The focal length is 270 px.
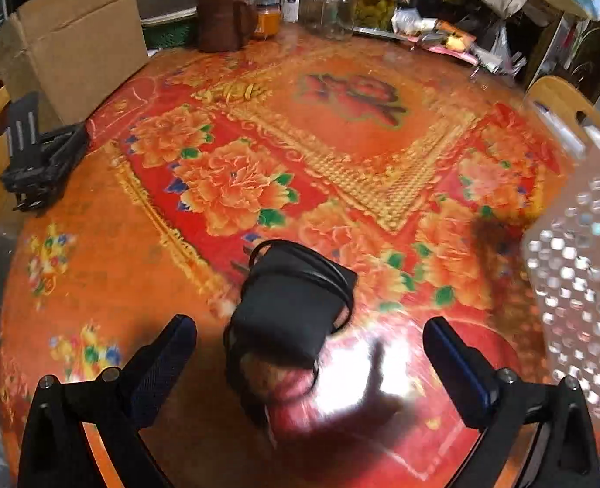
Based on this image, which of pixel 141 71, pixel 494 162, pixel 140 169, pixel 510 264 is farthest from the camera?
pixel 141 71

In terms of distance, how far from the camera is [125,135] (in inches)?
9.17

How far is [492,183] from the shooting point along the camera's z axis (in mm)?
218

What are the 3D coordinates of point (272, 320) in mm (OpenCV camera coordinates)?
(-12, 33, 112)

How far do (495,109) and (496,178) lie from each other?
206 millimetres

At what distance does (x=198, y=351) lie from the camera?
0.458ft

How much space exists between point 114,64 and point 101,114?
0.279 ft

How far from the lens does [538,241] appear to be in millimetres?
148

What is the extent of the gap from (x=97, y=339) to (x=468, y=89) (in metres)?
0.575

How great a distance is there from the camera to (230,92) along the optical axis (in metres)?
0.268

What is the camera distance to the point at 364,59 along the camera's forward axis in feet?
1.112

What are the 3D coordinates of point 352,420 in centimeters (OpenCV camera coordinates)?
(2.8, 10.0, 12.4)

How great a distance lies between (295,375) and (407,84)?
37.3 cm

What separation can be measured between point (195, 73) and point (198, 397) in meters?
0.381

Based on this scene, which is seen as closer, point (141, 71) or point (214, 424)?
point (214, 424)

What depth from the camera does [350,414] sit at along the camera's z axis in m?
0.125

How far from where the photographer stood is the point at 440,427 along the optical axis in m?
0.118

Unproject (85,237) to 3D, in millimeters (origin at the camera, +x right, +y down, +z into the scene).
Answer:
(-183, -5, 171)

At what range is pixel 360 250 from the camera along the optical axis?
0.176m

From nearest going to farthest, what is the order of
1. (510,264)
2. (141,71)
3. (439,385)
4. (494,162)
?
(439,385)
(510,264)
(494,162)
(141,71)

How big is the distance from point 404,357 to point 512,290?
115 millimetres

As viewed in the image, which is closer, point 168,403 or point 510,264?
point 168,403
